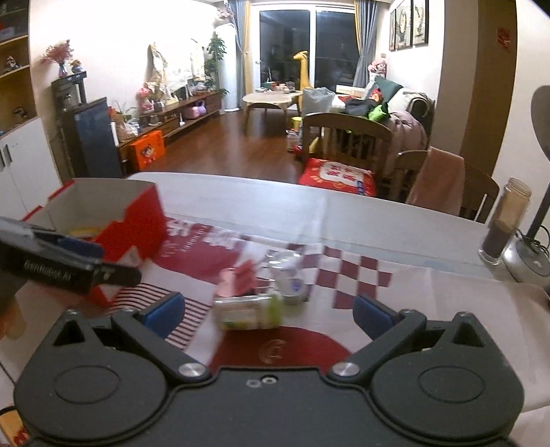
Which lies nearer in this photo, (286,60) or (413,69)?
(413,69)

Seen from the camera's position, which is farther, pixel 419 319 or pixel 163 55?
pixel 163 55

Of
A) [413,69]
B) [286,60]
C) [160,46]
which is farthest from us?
[286,60]

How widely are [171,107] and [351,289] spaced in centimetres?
348.1

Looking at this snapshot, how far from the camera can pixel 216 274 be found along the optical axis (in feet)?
1.295

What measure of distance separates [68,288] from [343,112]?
101.89 inches

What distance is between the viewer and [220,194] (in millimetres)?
594

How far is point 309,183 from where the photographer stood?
42.26 inches

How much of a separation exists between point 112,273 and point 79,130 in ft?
7.606

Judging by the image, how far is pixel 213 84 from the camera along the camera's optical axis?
159.04 inches

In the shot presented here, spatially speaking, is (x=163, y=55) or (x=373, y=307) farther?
(x=163, y=55)

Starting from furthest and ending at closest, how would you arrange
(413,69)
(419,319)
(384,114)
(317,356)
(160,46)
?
(160,46) → (413,69) → (384,114) → (317,356) → (419,319)

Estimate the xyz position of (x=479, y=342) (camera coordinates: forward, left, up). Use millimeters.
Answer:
(61, -69, -39)

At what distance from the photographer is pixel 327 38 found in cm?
373.7

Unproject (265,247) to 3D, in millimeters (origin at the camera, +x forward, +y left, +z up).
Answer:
(449, 17, -40)

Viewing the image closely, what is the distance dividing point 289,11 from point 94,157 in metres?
4.105

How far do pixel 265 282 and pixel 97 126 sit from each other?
7.921 feet

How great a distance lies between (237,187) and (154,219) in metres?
0.236

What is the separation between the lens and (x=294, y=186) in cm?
62.0

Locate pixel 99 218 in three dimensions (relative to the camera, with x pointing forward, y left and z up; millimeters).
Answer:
(515, 413, 16)

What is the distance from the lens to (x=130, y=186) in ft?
1.457

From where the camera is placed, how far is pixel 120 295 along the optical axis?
35.1cm

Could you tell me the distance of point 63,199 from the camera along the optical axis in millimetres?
453
